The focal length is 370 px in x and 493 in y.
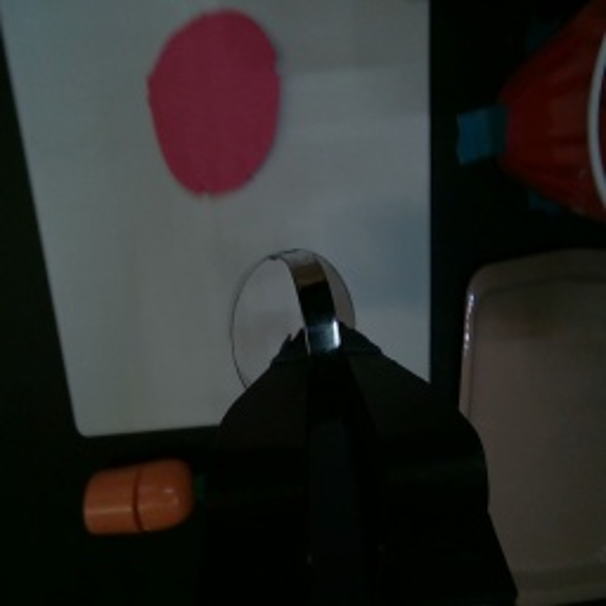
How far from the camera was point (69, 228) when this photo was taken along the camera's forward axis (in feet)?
0.76

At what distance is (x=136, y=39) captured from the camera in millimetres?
214

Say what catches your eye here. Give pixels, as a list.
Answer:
- dough (214, 100)

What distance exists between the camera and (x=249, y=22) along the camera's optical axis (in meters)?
0.21

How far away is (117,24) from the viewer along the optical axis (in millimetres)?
212

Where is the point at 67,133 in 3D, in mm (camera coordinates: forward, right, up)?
(221, -141, 77)

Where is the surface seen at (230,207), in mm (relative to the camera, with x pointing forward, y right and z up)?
(229, -43, 45)

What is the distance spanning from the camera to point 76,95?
0.22m

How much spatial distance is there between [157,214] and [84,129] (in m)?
0.06

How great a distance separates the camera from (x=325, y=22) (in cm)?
21.1

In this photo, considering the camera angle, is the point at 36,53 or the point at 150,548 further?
the point at 150,548

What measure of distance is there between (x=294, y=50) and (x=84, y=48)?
12.2 centimetres

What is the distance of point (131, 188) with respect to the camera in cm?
22.7

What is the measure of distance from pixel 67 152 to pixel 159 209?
0.06 m

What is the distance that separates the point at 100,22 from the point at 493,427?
321mm

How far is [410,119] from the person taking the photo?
8.69 inches
